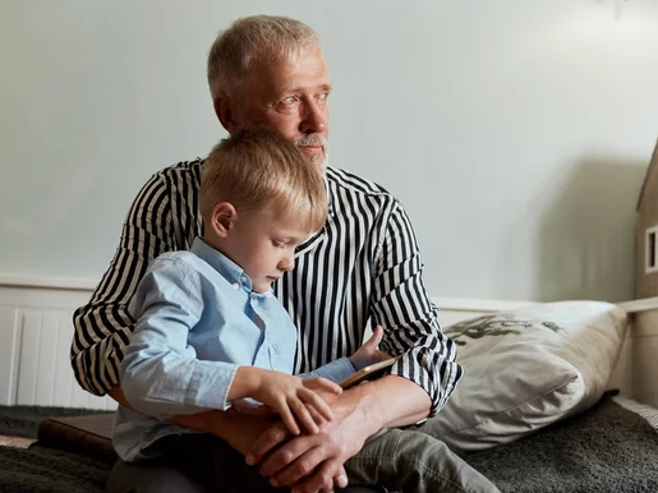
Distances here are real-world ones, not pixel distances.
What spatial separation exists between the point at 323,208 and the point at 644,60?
1726mm

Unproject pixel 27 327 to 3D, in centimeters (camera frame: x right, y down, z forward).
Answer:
(-82, 22, 246)

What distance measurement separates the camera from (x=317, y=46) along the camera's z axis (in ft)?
5.24

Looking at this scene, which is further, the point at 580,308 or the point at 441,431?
the point at 580,308

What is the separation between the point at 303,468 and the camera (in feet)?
3.90

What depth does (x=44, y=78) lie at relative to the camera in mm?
2522

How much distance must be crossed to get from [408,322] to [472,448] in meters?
0.38

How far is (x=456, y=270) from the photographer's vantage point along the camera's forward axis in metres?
2.60

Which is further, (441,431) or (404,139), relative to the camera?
(404,139)

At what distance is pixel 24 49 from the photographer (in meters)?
2.53

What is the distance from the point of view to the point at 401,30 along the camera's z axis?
2.63 m

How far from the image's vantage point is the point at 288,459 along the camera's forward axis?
119 cm

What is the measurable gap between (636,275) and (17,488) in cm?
188

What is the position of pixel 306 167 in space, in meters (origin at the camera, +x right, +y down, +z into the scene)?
(-0.03, -0.11, 1.32)

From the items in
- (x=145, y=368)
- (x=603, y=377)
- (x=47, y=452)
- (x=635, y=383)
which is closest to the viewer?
(x=145, y=368)

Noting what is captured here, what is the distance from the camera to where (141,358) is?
1159mm

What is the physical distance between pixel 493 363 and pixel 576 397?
0.61 ft

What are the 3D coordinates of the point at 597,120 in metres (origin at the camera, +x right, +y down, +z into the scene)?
(0.79, -0.37, 2.66)

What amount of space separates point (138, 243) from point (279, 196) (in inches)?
13.8

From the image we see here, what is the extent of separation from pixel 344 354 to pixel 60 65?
4.65ft

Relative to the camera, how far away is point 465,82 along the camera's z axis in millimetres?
2623

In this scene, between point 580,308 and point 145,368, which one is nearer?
point 145,368

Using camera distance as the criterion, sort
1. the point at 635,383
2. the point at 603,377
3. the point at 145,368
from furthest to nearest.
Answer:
the point at 635,383
the point at 603,377
the point at 145,368
